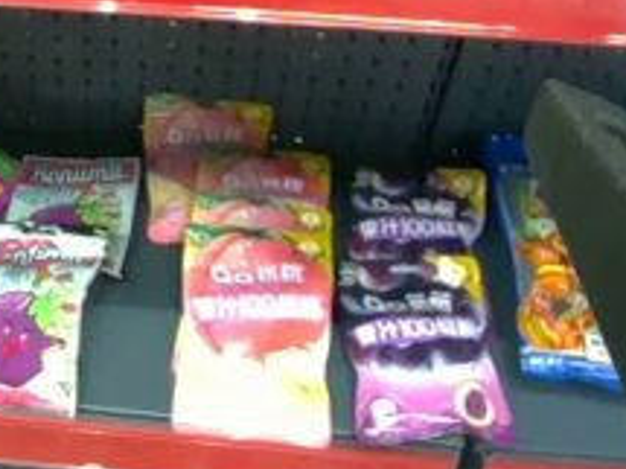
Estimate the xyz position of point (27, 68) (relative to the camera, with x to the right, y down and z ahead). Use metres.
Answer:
(-0.248, -0.144, 0.801)

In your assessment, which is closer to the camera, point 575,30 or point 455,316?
point 575,30

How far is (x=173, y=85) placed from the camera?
0.825 m

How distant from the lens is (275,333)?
721mm

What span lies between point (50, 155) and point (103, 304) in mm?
173

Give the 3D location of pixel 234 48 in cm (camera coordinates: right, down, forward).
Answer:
(-6.7, -15.6, 80.3)

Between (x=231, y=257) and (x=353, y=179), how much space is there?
0.542ft

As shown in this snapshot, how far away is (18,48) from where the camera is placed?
785mm

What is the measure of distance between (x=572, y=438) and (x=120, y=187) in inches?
15.12

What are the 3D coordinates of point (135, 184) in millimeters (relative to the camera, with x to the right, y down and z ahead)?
(-150, -41, 800)

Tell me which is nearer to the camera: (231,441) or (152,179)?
(231,441)

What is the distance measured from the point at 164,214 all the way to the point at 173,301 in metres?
0.080

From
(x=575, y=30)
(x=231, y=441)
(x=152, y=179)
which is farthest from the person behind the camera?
(x=152, y=179)

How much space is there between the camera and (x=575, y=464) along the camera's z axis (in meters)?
0.737

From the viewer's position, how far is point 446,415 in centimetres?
72.0

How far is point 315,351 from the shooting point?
2.379ft

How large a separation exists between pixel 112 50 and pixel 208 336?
26.1 centimetres

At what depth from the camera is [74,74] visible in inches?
31.87

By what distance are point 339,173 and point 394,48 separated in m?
0.123

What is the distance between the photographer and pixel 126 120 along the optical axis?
0.850 m

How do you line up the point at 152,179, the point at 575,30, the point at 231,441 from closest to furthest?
the point at 575,30
the point at 231,441
the point at 152,179

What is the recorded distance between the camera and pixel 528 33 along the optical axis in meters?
0.418
